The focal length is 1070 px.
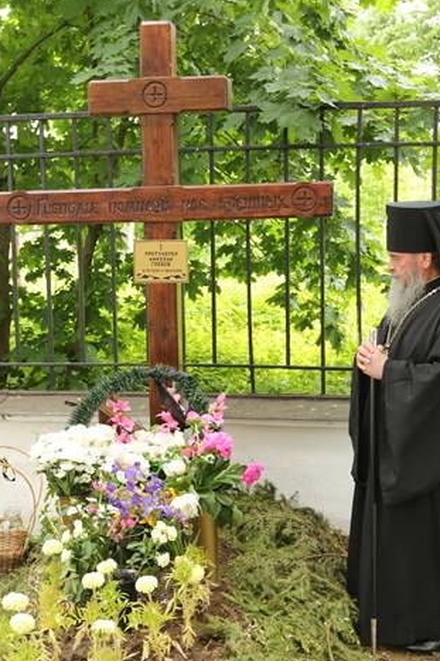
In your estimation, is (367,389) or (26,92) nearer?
(367,389)

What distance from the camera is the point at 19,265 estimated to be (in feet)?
23.5

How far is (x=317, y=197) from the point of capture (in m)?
4.78

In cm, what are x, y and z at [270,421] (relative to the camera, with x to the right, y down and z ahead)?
(26, 47, 550)

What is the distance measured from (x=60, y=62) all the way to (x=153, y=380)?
3.12 m

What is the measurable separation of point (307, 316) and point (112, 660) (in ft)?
12.7

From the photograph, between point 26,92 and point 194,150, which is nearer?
point 194,150

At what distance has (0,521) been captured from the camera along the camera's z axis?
571cm

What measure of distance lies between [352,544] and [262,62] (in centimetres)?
293

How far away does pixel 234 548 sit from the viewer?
190 inches

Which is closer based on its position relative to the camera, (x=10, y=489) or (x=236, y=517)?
(x=236, y=517)

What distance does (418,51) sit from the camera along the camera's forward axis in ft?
43.7

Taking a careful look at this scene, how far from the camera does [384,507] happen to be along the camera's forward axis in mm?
4566

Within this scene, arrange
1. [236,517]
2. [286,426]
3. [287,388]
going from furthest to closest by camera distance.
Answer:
[287,388] → [286,426] → [236,517]

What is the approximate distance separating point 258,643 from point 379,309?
23.5 feet

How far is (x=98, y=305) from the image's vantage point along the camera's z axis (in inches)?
276

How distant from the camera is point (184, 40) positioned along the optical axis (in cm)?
659

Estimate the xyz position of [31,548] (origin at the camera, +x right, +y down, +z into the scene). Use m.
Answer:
(-1.03, 1.19, 5.77)

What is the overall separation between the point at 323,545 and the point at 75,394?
1.71 metres

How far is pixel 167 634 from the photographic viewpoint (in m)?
3.60

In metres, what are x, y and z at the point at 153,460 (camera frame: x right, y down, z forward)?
(-0.27, 0.52, 4.27)

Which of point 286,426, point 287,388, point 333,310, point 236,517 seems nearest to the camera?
point 236,517

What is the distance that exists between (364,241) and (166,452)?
2.83 m
